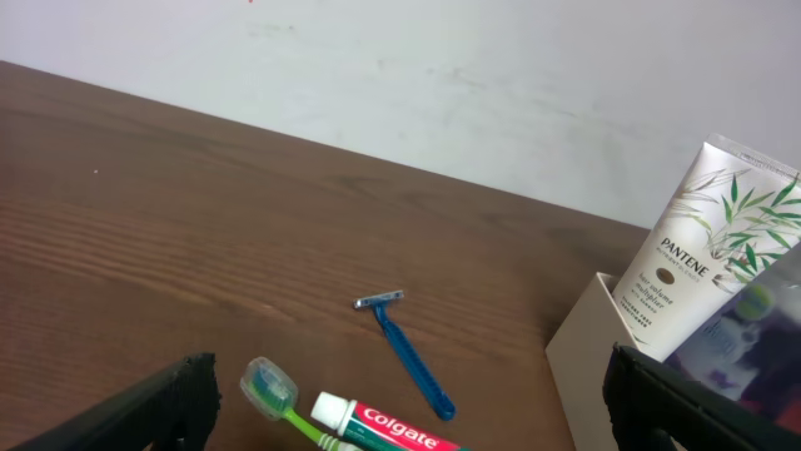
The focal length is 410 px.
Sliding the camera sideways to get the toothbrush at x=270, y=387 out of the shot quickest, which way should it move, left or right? right
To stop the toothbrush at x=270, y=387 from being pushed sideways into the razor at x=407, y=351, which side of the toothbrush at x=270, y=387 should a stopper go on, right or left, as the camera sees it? right
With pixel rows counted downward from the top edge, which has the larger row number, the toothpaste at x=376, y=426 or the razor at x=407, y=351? the toothpaste
